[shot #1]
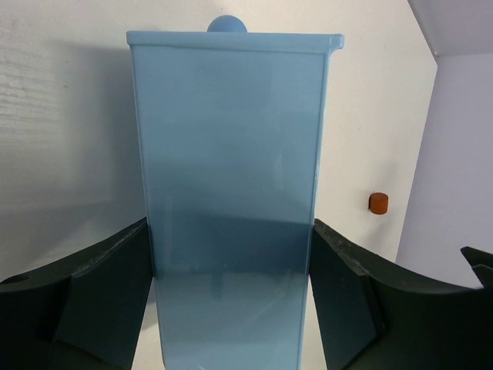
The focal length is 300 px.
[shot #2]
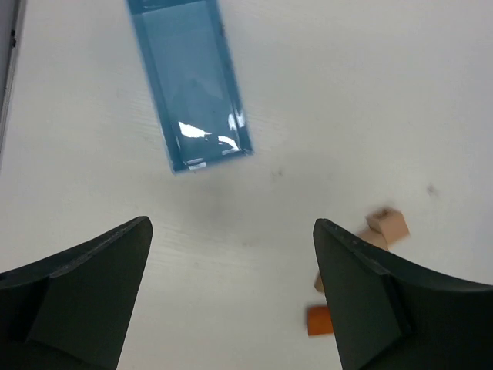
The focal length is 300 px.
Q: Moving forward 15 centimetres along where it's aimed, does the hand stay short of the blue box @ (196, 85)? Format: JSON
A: {"estimate": true}
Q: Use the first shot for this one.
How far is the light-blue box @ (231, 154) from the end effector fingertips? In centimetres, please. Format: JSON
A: {"estimate_cm": 5}
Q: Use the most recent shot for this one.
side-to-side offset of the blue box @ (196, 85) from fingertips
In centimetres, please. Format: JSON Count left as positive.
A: {"left_cm": 5}
